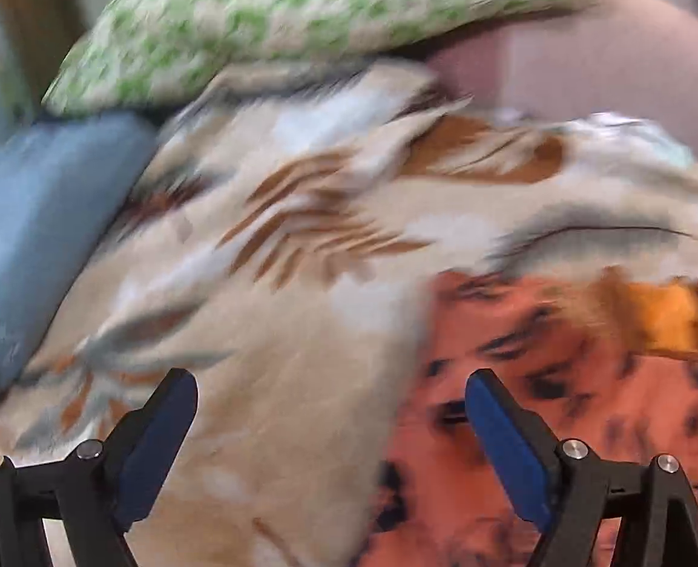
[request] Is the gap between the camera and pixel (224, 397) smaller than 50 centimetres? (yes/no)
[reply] yes
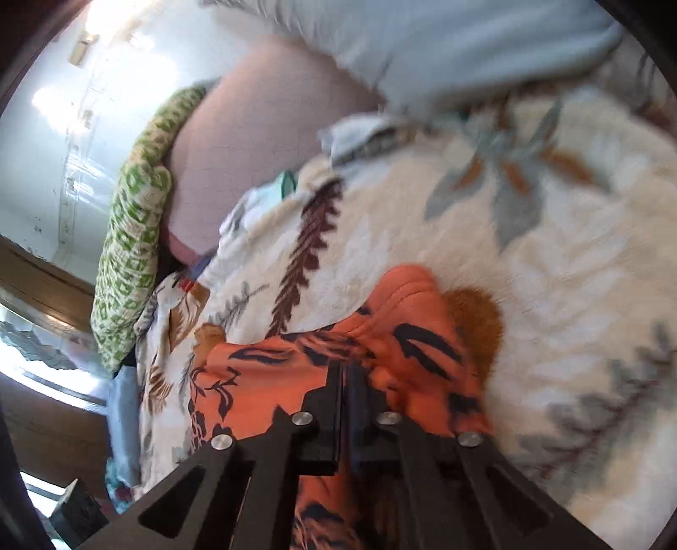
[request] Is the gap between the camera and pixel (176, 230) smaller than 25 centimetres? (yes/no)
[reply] no
